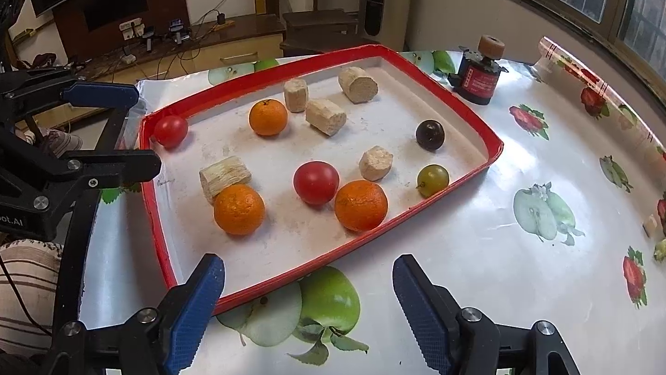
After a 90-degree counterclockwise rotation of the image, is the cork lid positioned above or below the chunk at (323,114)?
Above.
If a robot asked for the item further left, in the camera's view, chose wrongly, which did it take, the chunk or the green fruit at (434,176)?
The green fruit.
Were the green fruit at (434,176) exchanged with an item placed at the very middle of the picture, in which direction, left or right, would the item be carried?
Right.
